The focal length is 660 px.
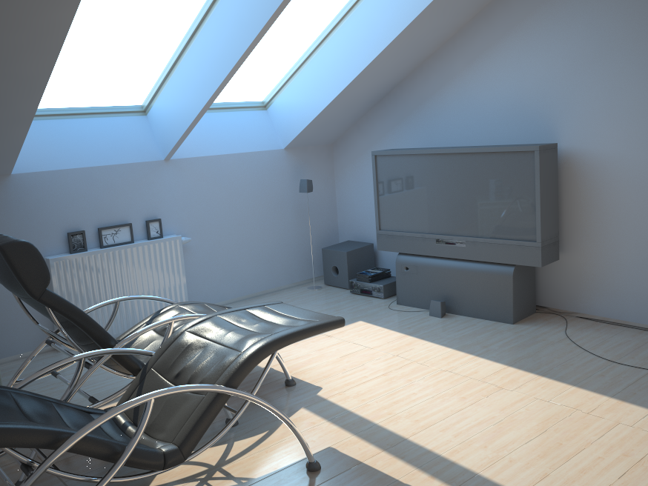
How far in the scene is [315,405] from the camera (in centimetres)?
409

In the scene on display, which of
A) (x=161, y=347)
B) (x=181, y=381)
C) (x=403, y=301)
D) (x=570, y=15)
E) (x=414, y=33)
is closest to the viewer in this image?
(x=181, y=381)

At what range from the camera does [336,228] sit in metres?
7.55

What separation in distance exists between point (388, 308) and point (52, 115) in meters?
3.43

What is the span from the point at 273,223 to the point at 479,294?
2417 millimetres

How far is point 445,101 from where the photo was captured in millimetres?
6085

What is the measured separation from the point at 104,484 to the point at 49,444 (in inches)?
10.8

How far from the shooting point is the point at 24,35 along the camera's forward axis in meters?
3.79

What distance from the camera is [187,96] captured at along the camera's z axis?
5576 millimetres

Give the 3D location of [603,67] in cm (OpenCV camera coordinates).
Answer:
(211, -133, 491)

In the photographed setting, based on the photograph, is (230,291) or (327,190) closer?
(230,291)

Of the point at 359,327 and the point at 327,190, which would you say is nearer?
the point at 359,327

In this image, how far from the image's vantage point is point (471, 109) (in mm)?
5885

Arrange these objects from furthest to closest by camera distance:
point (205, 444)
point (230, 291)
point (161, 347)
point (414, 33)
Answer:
point (230, 291), point (414, 33), point (161, 347), point (205, 444)

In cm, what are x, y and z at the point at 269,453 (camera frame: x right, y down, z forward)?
(-29, 112, 354)

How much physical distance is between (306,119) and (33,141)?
253 centimetres

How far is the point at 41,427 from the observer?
8.24 feet

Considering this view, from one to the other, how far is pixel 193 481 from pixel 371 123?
176 inches

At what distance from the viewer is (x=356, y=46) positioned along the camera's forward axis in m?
5.90

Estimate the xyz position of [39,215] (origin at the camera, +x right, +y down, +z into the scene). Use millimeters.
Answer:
(-2336, -223, 5437)

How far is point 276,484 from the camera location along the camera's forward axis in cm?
322

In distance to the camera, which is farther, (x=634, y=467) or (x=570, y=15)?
(x=570, y=15)

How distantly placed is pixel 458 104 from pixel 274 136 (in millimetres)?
2024
